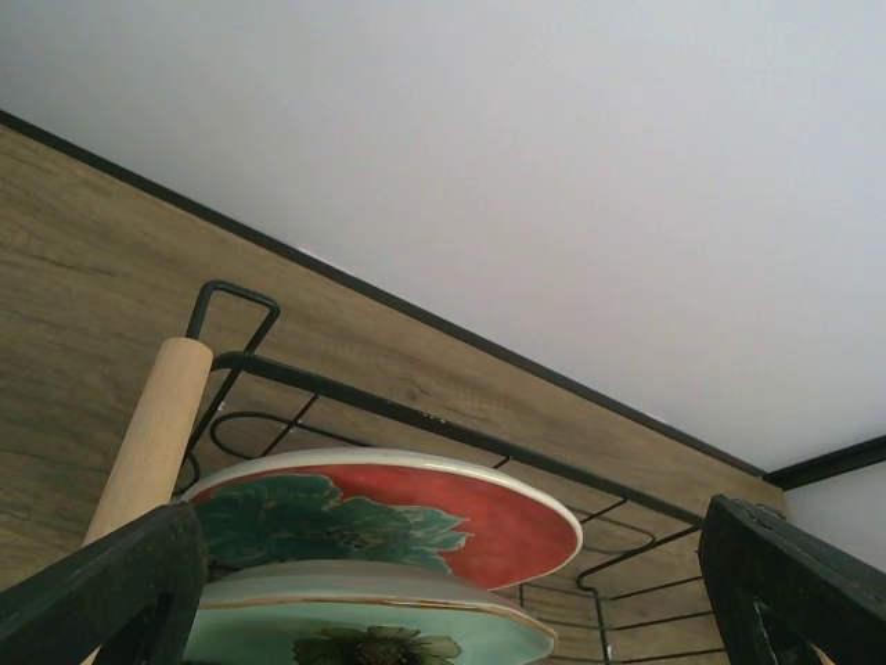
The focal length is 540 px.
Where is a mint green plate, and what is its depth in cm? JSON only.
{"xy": [306, 613], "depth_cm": 27.9}
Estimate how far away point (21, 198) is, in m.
0.388
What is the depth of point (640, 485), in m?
0.665
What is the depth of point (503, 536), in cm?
32.2
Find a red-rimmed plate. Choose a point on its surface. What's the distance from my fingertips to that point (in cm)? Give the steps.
Where the fingertips would meet: pixel (452, 535), depth ≈ 9.5 cm
Red-rimmed plate: pixel (465, 520), depth ≈ 31.0 cm
Ahead = object depth - fingertip depth = 31.0 - 9.5 = 21.5 cm
Right of the fingertips ≈ 0.9 cm
Down from the fingertips ≈ 7.0 cm
Straight-line distance = sqrt(ahead^2 + right^2 + down^2) = sqrt(21.5^2 + 0.9^2 + 7.0^2) = 22.6 cm
